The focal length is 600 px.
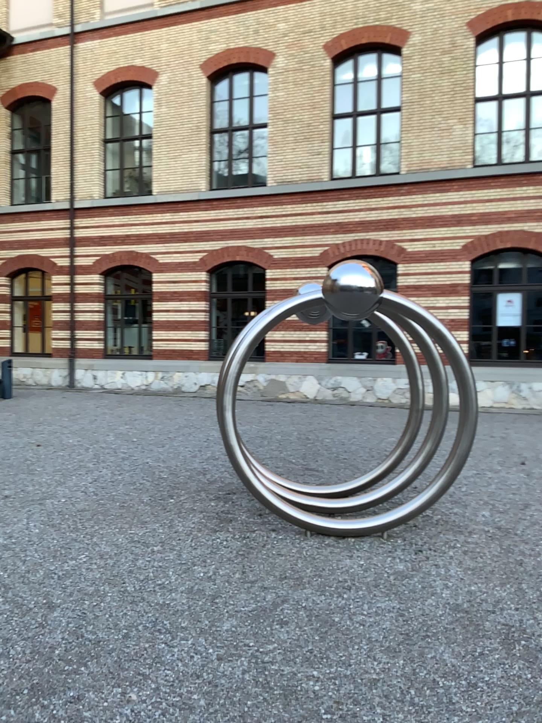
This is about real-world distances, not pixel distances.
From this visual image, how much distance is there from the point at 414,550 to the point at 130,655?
2261 millimetres

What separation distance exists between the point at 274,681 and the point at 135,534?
2151 mm

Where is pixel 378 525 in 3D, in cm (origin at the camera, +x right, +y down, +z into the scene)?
(87, 138, 479)

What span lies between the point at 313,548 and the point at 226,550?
648 mm

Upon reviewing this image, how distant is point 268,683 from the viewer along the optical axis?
272 centimetres

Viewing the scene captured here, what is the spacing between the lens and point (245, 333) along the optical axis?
486 centimetres

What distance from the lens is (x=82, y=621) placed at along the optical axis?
10.7 feet

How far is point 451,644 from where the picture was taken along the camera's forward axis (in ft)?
10.1

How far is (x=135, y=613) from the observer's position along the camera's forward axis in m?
3.36

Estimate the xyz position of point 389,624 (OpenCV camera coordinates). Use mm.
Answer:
(659, 1488, 3283)

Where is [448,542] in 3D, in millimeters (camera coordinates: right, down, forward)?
(1355, 1427, 4516)

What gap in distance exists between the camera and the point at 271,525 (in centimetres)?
489

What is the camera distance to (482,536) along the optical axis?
461 cm

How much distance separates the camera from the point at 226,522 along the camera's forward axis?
4930mm

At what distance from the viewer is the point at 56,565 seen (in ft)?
13.1
